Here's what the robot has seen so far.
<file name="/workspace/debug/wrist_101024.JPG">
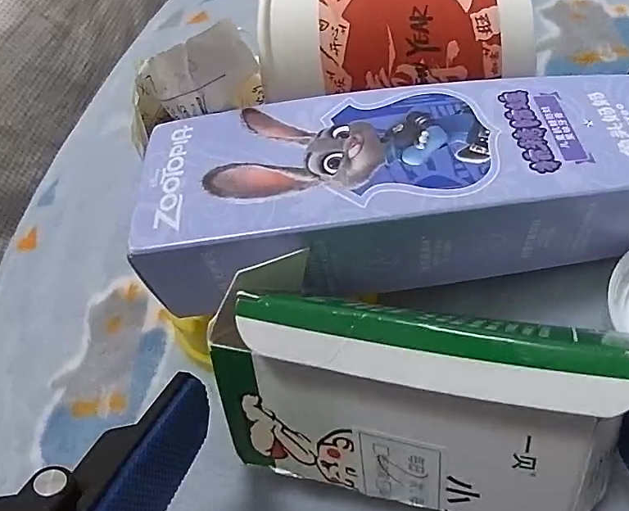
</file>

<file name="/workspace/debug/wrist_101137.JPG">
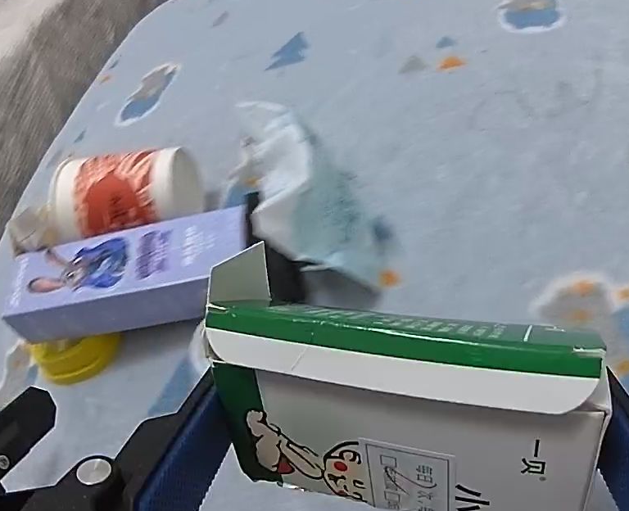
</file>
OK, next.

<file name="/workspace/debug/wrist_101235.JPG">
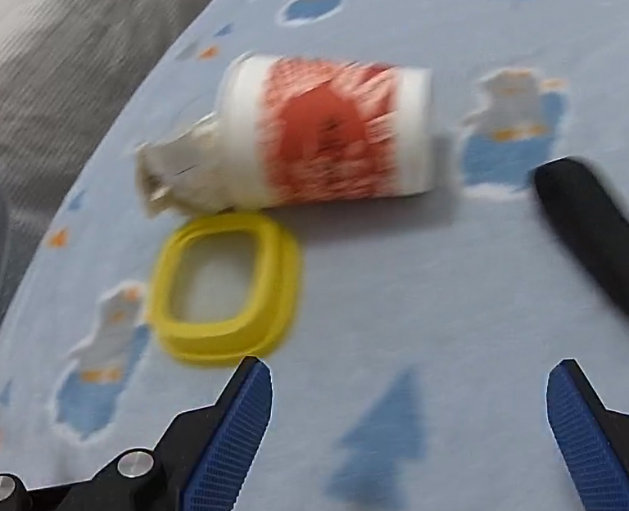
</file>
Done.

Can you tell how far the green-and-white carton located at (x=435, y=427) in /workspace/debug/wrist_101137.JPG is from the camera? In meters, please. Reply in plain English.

Around 0.084 m.

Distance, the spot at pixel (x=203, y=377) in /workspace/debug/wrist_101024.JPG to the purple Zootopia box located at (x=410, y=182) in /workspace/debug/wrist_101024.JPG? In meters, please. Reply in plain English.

About 0.090 m.

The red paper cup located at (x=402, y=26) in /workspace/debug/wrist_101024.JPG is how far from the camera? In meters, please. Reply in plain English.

Looks like 0.129 m.

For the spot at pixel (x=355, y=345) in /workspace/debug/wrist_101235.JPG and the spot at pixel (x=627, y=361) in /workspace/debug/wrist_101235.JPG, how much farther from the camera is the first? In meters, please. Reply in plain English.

I'd say 0.043 m.

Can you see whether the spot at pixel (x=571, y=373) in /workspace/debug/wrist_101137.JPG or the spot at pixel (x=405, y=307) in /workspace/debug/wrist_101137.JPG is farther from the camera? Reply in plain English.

The spot at pixel (x=405, y=307) in /workspace/debug/wrist_101137.JPG is the farther one.

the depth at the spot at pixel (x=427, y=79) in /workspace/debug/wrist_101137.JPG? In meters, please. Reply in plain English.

I'd estimate 0.317 m.

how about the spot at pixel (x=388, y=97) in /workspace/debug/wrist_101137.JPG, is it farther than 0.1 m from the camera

yes

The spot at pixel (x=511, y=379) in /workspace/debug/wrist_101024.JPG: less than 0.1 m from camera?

yes

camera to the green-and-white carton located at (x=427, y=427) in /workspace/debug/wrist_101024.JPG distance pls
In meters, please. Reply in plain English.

That's 0.087 m.

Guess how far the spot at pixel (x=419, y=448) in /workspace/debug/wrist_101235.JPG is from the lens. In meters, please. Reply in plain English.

Roughly 0.163 m from the viewpoint.

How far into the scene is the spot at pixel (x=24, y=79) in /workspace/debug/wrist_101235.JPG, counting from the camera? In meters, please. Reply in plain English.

It's 0.494 m away.

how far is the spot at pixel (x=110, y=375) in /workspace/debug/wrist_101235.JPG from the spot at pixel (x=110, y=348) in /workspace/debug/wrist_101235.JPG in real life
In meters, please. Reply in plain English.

~0.014 m

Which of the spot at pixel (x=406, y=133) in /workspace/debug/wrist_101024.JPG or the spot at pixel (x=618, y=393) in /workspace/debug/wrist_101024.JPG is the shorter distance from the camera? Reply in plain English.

The closer one is the spot at pixel (x=618, y=393) in /workspace/debug/wrist_101024.JPG.

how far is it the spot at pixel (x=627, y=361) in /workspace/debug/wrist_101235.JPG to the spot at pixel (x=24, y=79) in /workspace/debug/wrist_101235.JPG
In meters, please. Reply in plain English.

~0.620 m

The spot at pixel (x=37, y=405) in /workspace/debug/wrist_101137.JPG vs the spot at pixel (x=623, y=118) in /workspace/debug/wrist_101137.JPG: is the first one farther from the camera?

no

